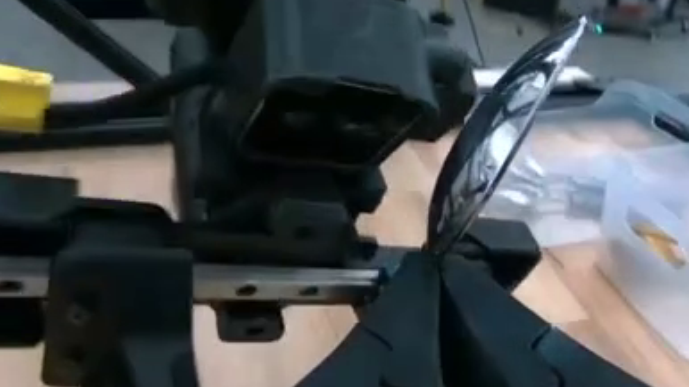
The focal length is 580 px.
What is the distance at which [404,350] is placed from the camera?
0.068 meters

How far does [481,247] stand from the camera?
0.195m

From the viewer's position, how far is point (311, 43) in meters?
0.140

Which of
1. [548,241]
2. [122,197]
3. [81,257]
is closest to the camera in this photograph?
[81,257]

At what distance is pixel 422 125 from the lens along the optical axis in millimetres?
158

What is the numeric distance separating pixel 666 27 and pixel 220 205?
187.80 inches

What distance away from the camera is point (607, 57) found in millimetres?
3473

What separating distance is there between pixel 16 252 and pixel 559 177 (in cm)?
44.3

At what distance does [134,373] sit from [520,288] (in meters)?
0.314

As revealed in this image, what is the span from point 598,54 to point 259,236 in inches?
151.92

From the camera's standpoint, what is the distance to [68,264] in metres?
0.136

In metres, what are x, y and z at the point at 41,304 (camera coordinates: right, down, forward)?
(-0.076, 0.028, 0.153)

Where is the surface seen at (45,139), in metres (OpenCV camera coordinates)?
(-0.278, -0.051, 0.562)

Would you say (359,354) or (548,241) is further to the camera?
(548,241)

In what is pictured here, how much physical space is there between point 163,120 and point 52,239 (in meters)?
0.453

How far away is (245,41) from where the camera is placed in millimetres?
158

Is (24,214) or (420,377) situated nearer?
(420,377)

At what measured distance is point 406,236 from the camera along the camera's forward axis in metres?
0.452

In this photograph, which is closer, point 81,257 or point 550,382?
point 550,382

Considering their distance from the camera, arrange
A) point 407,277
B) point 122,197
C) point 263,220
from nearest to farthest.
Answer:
point 407,277
point 263,220
point 122,197

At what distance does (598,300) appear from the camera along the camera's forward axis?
0.389 m

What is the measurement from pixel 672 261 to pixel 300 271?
0.274 meters

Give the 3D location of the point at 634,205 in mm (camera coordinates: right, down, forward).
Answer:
(193, 8, 370)
